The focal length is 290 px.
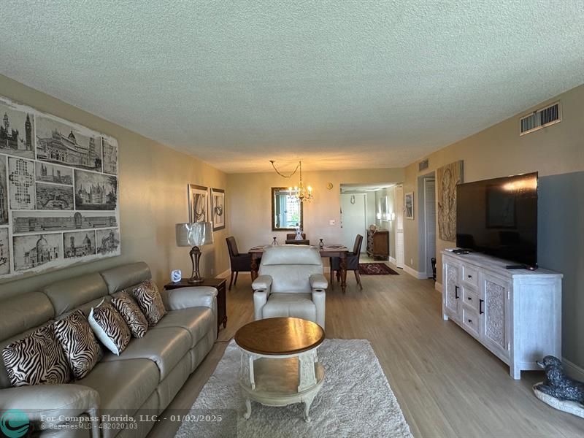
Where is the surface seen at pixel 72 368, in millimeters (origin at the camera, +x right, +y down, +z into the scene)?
(-1326, 902, 1782)

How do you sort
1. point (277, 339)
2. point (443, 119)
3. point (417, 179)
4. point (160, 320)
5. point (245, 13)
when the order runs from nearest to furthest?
point (245, 13) → point (277, 339) → point (160, 320) → point (443, 119) → point (417, 179)

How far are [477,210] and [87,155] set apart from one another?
413 centimetres

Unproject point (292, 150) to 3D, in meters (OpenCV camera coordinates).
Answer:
(0.01, -1.09, 4.69)

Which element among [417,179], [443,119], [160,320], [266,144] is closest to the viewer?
[160,320]

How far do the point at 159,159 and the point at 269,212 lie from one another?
11.2 ft

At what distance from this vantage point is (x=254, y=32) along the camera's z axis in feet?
5.33

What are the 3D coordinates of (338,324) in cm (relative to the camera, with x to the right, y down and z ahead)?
(59, 135, 378)

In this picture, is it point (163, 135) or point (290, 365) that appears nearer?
point (290, 365)

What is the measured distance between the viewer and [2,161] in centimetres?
200

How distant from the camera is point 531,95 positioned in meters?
2.63

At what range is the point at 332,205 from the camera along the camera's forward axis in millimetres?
7023

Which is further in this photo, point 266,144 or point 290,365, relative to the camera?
point 266,144

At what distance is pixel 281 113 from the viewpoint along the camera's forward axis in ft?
9.77

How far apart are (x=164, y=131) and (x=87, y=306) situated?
7.01ft

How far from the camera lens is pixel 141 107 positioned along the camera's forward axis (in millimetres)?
2736

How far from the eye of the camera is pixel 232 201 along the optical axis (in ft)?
23.8

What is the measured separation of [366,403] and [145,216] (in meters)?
3.12

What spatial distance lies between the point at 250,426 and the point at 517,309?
91.7 inches

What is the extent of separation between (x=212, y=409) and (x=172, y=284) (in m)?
1.66

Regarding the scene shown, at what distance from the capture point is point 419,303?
4.56 meters

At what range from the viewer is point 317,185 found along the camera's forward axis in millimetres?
7008
